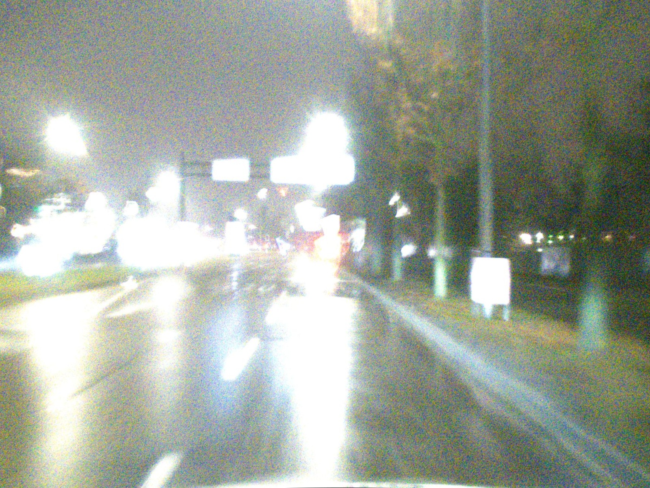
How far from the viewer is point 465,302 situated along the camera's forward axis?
1734 centimetres

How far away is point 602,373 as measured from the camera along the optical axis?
7.31 m

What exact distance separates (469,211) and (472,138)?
3928 centimetres

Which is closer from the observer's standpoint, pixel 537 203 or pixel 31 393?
pixel 31 393

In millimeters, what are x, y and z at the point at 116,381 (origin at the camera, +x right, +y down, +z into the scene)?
(-2367, 1484, 7511)

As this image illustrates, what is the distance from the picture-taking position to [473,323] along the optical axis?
39.5ft

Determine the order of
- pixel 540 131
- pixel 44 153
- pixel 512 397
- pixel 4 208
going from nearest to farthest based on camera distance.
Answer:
1. pixel 512 397
2. pixel 540 131
3. pixel 4 208
4. pixel 44 153

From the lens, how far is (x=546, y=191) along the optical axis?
136 feet

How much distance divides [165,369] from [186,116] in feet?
117

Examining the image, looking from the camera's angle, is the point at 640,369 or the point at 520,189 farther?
the point at 520,189

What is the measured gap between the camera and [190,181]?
42.3m

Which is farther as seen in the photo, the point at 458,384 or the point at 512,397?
the point at 458,384

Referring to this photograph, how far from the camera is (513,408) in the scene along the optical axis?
259 inches

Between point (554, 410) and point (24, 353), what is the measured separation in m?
7.00

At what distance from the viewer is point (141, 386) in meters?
7.21

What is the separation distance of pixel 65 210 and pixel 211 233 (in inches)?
880

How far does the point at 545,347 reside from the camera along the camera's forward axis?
886 centimetres

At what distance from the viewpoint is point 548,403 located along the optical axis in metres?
6.12

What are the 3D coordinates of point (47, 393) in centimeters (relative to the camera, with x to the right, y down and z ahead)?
(-283, 145, 677)

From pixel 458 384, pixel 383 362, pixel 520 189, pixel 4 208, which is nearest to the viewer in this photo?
pixel 458 384

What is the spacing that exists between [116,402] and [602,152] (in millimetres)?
6361

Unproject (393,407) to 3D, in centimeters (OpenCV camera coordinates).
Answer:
(68, 154, 647)

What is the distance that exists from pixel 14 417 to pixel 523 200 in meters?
37.9
